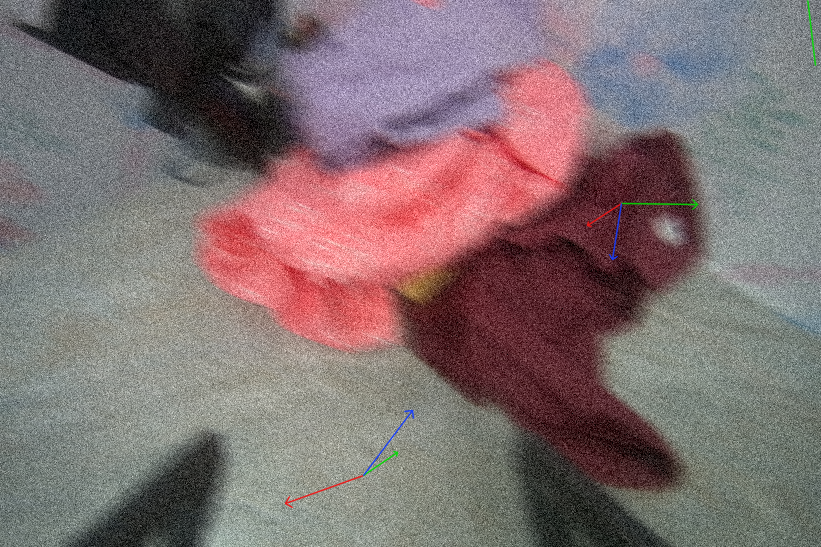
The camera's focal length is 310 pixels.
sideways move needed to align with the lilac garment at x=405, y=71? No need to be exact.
It's 36 mm right.
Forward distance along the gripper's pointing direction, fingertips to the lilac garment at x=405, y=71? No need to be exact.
Roughly 263 mm ahead of the tips.
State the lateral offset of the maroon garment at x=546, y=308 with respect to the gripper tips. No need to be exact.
168 mm right or so.
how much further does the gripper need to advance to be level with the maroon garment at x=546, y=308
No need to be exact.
177 mm more.
